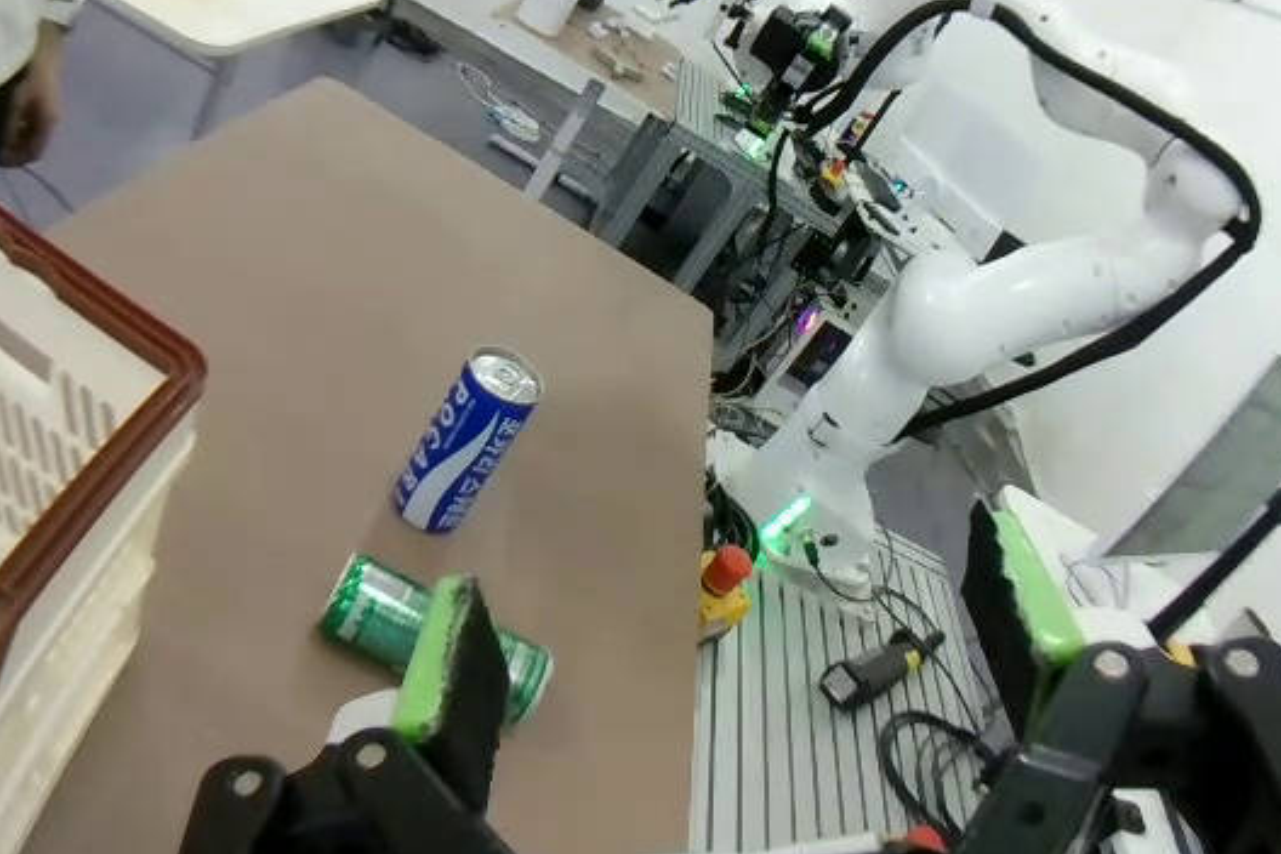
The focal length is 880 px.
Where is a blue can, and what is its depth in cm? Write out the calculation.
Location: (493, 394)
Edge pixels: (433, 420), (497, 459)
Apparent size = sqrt((497 - 433)^2 + (459 - 420)^2) = 75 px
Physical size: about 4.8 cm
Distance from the camera = focal length * physical size / apparent size = 880 * 4.8 / 75 = 56.3 cm
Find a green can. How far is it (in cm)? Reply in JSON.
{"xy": [374, 612], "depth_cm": 44.2}
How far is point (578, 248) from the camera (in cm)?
105.4
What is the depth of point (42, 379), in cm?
30.6
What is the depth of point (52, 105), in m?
0.700
